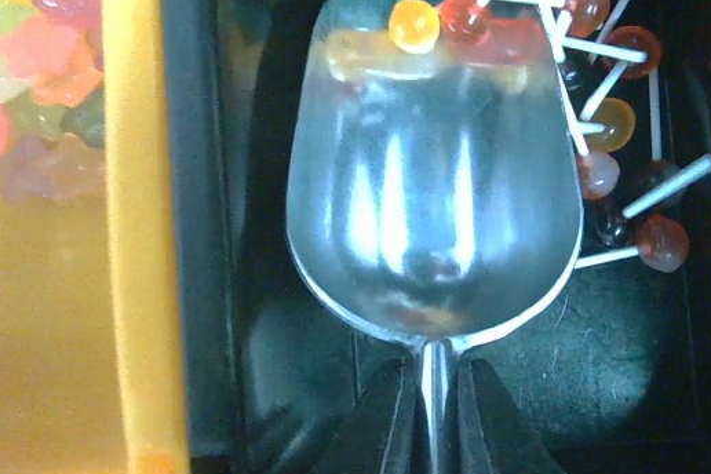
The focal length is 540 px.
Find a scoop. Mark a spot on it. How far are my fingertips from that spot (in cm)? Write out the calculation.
Where the fingertips would meet: pixel (438, 394), depth ≈ 9.5 cm
Scoop: pixel (434, 214), depth ≈ 11.5 cm
Ahead = object depth - fingertip depth = 11.5 - 9.5 = 2.0 cm
Right of the fingertips ≈ -0.1 cm
Down from the fingertips ≈ -3.1 cm
Straight-line distance = √(ahead² + right² + down²) = √(2.0² + (-0.1)² + (-3.1)²) = 3.7 cm
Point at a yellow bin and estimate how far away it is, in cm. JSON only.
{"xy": [91, 407], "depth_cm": 16.8}
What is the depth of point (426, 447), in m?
0.08
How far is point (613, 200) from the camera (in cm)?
15.7
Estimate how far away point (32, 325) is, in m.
0.17
